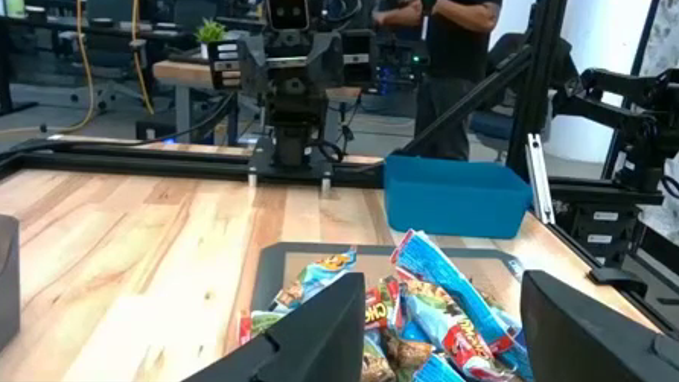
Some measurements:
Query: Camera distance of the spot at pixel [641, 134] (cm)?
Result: I'd estimate 78.3cm.
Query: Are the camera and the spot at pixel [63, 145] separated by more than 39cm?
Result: Yes
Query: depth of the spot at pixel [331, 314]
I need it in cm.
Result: It's about 8.2cm away.
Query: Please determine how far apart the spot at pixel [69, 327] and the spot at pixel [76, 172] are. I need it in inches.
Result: About 15.5in apart.
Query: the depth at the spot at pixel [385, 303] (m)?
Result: Close to 0.359m.
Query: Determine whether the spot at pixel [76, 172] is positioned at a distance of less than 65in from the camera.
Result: Yes
